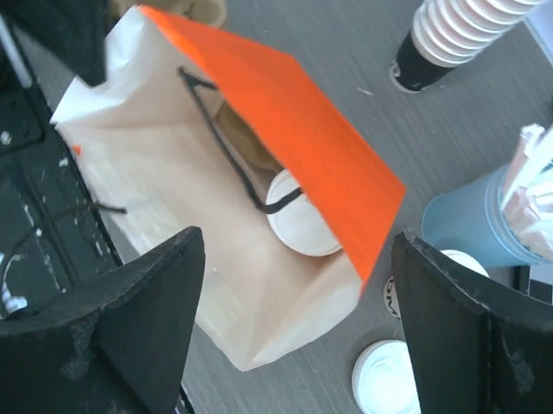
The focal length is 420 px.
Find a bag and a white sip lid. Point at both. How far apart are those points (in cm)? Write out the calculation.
Bag: at (278, 296), depth ~ 35.4 cm
White sip lid: at (300, 229), depth ~ 40.5 cm
Gap across the image ~ 5.5 cm
Depth gap = 40.5 - 35.4 = 5.1 cm
Straight-line distance = sqrt(gap across the image**2 + depth gap**2) = sqrt(5.5**2 + 5.1**2) = 7.5 cm
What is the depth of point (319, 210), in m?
0.24
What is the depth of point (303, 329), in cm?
26.7
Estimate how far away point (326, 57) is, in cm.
58.3
